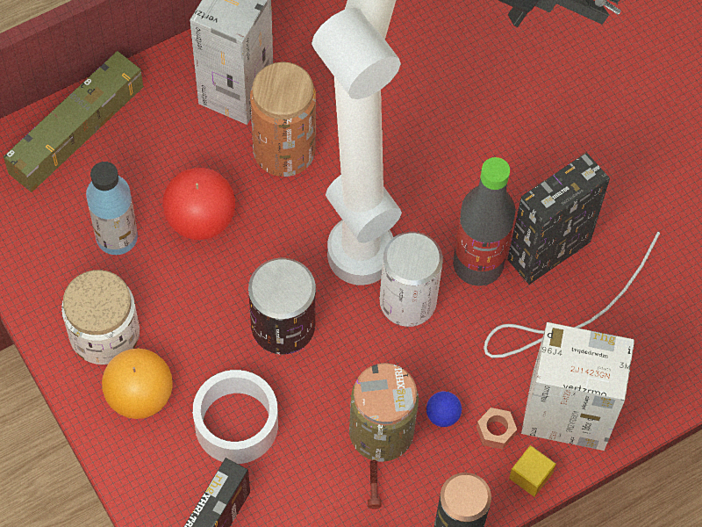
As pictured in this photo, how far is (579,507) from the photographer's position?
2.775 metres

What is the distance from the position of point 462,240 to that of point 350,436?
0.253 meters

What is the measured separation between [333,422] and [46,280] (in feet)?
1.232

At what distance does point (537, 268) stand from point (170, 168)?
17.90 inches

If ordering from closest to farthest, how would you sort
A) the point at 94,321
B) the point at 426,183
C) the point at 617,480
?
the point at 94,321
the point at 426,183
the point at 617,480

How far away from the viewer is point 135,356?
212.2 cm

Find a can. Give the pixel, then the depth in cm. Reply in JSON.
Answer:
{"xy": [410, 278], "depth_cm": 210.9}

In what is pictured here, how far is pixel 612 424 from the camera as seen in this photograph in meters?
2.084

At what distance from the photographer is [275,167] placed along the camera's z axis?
2.272 m

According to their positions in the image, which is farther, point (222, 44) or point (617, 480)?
point (617, 480)

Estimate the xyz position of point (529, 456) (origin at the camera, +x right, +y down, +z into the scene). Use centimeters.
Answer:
(19.6, 21.2, 211.6)

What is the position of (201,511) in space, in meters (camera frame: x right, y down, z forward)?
(-0.158, 0.262, 2.036)

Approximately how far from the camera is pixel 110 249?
2.236 metres

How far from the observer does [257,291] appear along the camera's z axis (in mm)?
2112

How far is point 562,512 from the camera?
277.1cm

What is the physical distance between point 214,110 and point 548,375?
0.571 m

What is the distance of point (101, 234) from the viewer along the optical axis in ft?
7.239
